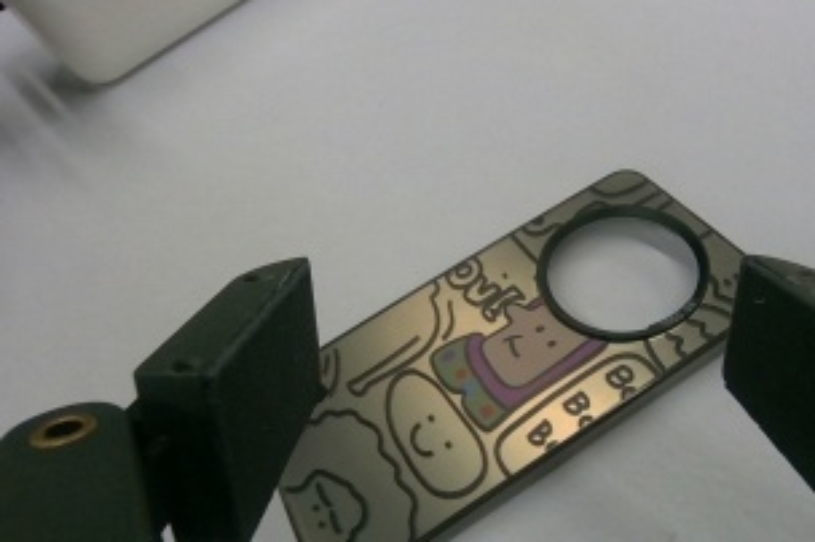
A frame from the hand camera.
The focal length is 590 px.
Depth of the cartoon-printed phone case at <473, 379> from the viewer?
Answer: Looks like 18.1 cm.
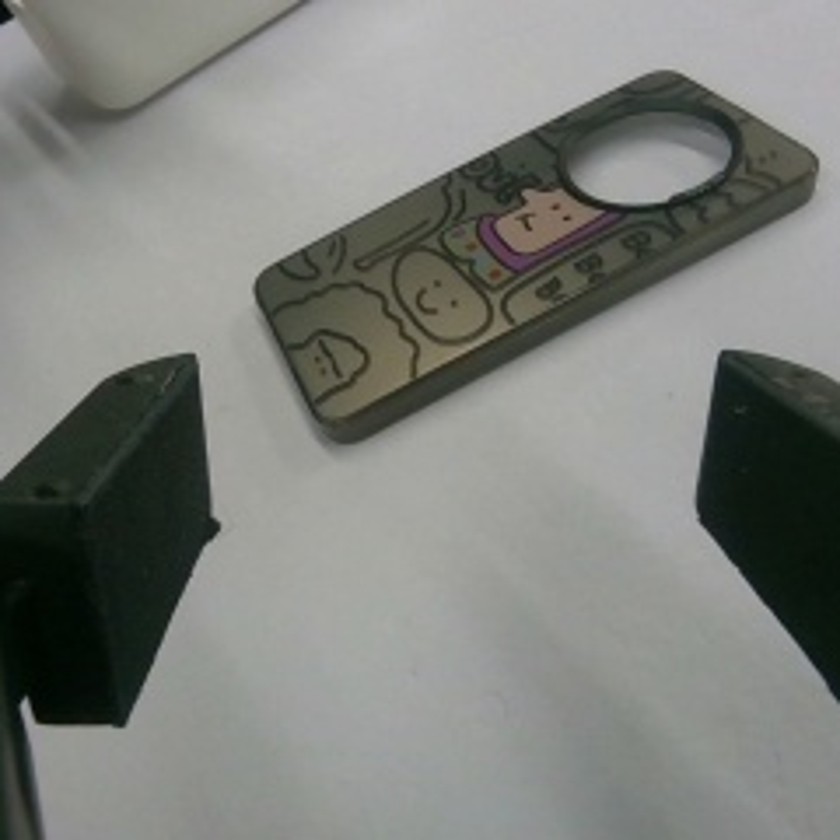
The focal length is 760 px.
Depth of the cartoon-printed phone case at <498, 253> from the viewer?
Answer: Looks like 22.8 cm.
